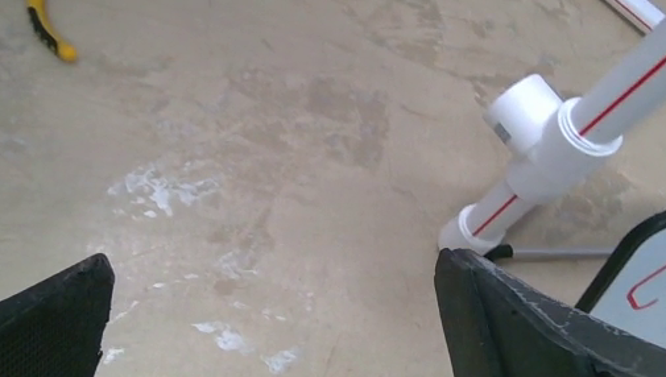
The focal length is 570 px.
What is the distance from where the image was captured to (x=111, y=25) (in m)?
0.466

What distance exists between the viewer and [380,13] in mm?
541

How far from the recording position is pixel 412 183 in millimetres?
462

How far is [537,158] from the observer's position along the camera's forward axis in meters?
0.295

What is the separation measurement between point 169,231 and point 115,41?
0.177m

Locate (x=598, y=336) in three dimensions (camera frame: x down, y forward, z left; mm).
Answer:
(24, 93, -42)

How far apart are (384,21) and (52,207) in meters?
0.334

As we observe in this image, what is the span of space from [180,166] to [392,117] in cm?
18.3

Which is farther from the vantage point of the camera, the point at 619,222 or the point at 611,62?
the point at 611,62

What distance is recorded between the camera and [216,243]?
40.4cm

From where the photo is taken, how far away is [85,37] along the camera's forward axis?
1.494 ft

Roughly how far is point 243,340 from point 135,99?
207 millimetres

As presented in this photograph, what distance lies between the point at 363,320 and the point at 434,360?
56 millimetres

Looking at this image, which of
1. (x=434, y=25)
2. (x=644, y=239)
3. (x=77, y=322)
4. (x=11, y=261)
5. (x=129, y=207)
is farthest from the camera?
(x=434, y=25)

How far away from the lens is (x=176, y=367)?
1.186 ft

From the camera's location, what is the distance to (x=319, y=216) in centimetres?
43.1

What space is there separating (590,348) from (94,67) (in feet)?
1.450

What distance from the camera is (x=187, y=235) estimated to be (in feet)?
1.319

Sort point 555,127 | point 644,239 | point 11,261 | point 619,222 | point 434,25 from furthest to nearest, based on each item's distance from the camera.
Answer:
point 434,25
point 619,222
point 11,261
point 555,127
point 644,239

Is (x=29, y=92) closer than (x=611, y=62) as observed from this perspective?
Yes

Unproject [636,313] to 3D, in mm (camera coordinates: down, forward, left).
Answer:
(58, 269, -141)

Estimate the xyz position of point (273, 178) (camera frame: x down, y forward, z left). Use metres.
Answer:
(-0.008, 0.436, 0.046)
